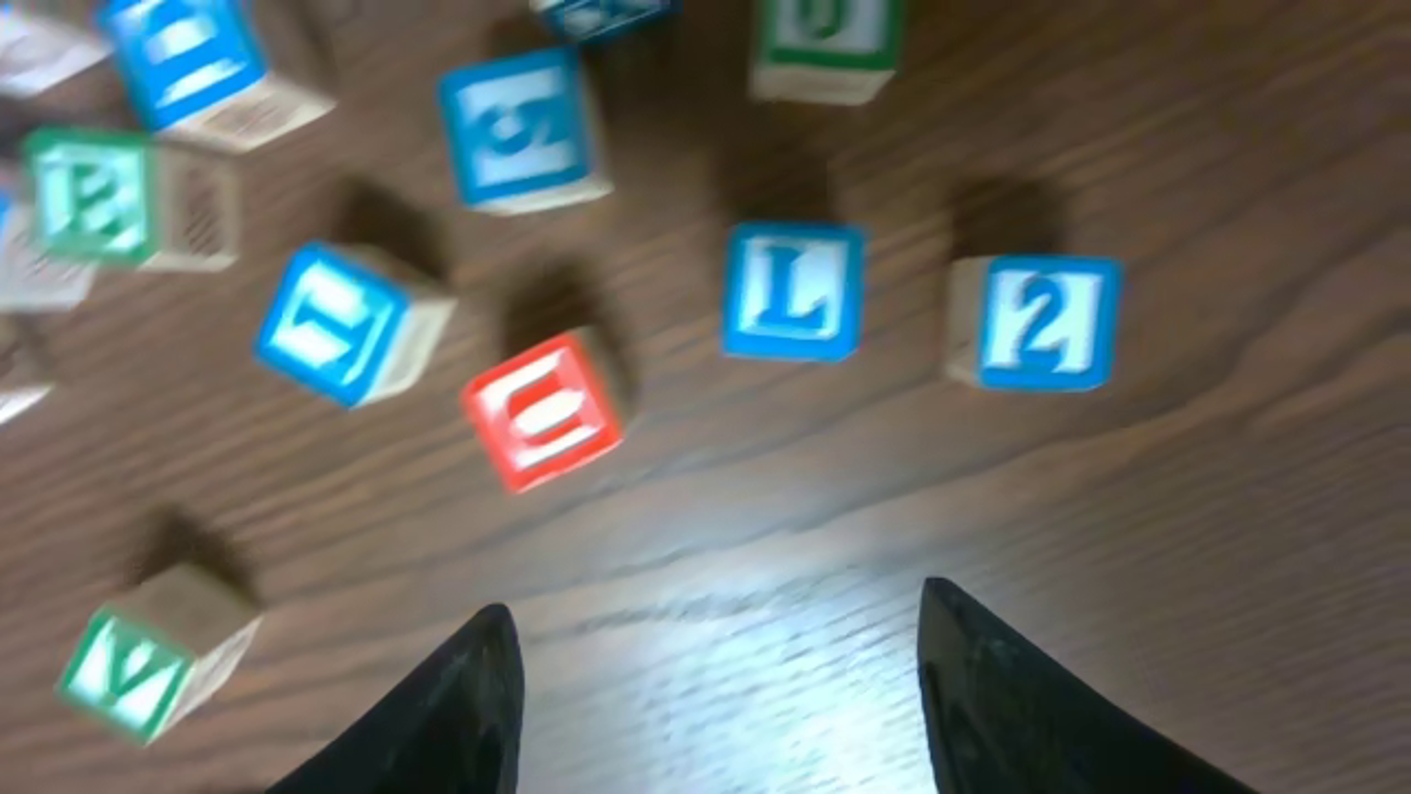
Question: Jaw opening for the red block at (541, 404)? Give it in mm. A rough figure will do. Just the number.
Answer: 35

Question: distance from the red block at (541, 404) to the green block at (91, 166)? Give it in mm. A rough figure will do. Just the number.
Answer: 121

